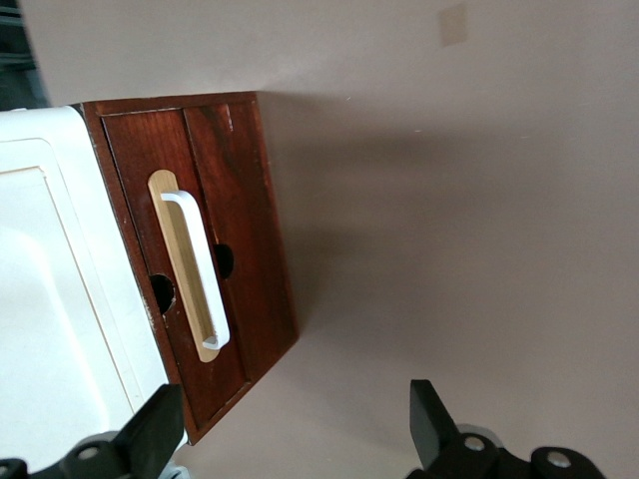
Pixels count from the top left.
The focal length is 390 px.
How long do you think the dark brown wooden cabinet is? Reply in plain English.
Tip to tip, the dark brown wooden cabinet measures about 34.4 centimeters.

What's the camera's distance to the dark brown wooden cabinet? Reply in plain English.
The dark brown wooden cabinet appears at a camera distance of 40.6 centimeters.

